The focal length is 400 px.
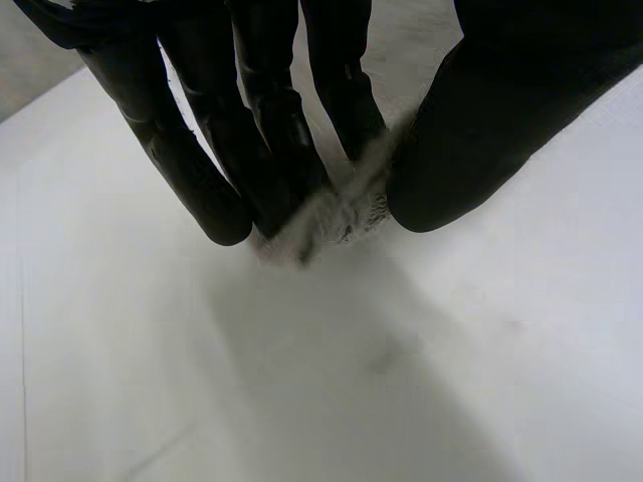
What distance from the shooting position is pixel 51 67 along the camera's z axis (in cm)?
53.0

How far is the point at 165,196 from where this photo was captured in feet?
0.977

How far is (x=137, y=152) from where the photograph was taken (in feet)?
1.148

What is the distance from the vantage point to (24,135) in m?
0.476

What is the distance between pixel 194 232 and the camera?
0.264 m

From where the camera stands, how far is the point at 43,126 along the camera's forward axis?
0.468 meters
